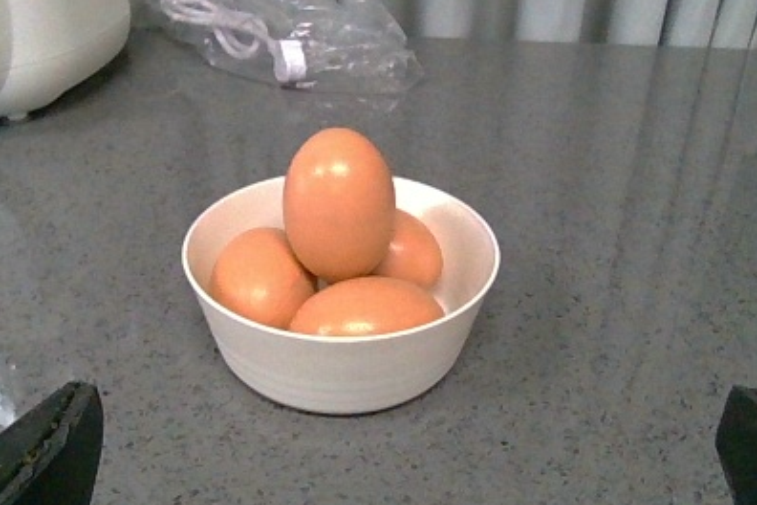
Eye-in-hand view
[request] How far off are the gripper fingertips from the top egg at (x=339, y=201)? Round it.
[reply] 7 inches.
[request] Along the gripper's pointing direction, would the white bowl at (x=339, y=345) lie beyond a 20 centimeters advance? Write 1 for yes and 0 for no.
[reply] 0
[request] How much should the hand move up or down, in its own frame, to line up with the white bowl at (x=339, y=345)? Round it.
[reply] Down 3 inches.
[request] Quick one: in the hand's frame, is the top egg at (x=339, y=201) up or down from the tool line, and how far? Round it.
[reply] Down 2 inches.
